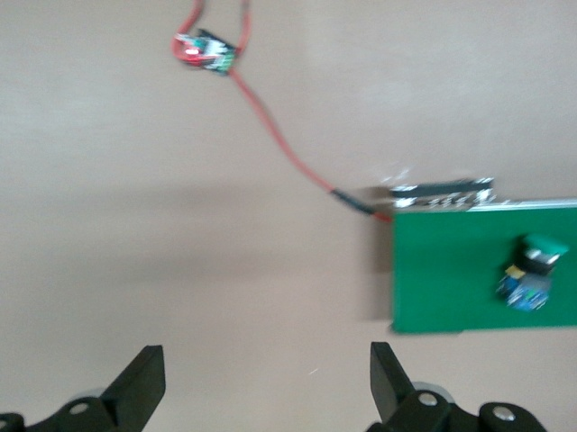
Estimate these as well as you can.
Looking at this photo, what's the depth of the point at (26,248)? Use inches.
18.6 in
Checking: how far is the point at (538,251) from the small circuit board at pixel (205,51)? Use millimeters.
430 mm
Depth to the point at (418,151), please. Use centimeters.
42.9 cm
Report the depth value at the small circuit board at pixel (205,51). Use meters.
0.397 m
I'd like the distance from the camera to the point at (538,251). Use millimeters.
372 mm
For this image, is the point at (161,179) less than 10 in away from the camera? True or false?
false
